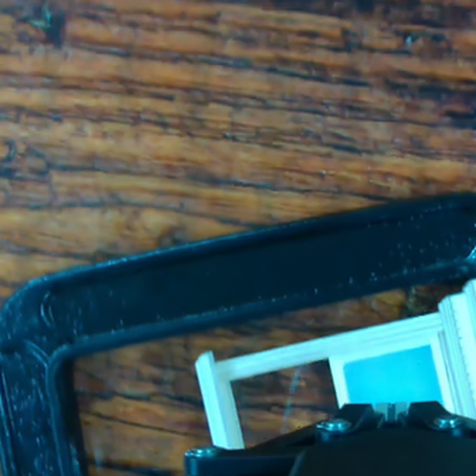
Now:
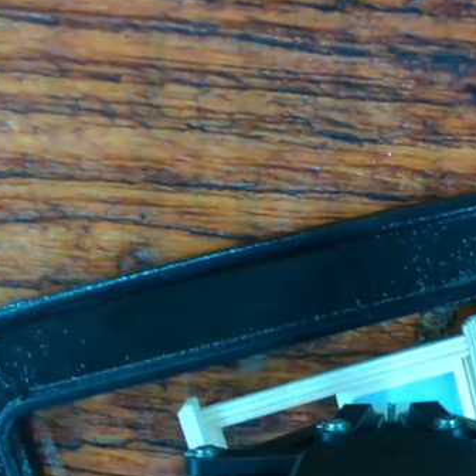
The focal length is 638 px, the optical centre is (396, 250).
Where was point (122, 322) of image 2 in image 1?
[157, 287]
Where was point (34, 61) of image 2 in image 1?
[109, 83]
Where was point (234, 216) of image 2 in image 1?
[255, 208]
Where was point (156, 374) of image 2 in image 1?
[181, 329]
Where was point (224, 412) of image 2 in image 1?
[234, 366]
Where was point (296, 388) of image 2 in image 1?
[296, 350]
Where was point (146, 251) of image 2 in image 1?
[181, 233]
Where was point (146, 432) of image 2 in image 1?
[167, 387]
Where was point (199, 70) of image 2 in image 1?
[234, 93]
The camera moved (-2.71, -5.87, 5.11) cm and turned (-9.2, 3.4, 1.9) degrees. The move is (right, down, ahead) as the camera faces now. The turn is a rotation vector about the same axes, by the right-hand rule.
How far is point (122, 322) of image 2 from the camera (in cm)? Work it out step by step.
Same point in image 1: (157, 287)
Lens distortion: small
Without the rotation = (157, 287) rotated by (9.2, -3.4, -1.9) degrees = (112, 193)
Parallax in y = 193 - 322 = -129 px
Pixels from centre = 193 - 250 = -57 px
Depth = (focal length × move down - pixels from centre × move ahead) / parallax = (638 × (-5.87) - (-57) × 5.11) / (-129) = (-3745.06 - (-291.27)) / (-129) = -3453.79 / (-129) = 26.8 cm
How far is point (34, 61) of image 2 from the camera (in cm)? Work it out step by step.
Same point in image 1: (109, 83)
Lens distortion: small
Without the rotation = (109, 83) rotated by (9.2, -3.4, -1.9) degrees = (36, -28)
Parallax in y = -28 - 61 = -89 px
Pixels from centre = -28 - 250 = -278 px
Depth = (focal length × move down - pixels from centre × move ahead) / parallax = (638 × (-5.87) - (-278) × 5.11) / (-89) = (-3745.06 - (-1420.58)) / (-89) = -2324.48 / (-89) = 26.1 cm
